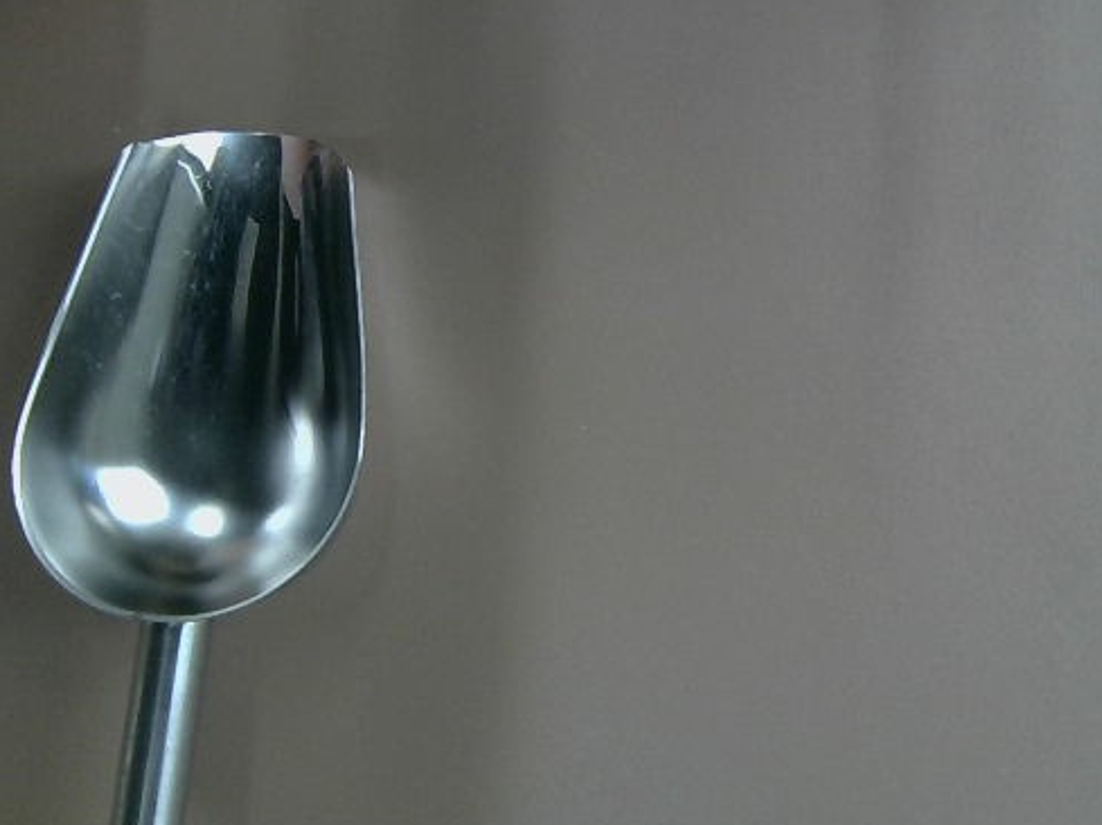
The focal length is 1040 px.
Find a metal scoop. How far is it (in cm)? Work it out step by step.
Location: (192, 424)
Endpoints: (17, 444), (321, 545)
Size in pixels = sqrt((321 - 17)**2 + (545 - 444)**2) = 320 px
Physical size ~ 8.9 cm
Depth = focal length * physical size / size in pixels = 1040 * 8.9 / 320 = 28.9 cm
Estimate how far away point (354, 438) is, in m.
0.31
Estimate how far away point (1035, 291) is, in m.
0.34
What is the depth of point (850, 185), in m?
0.34
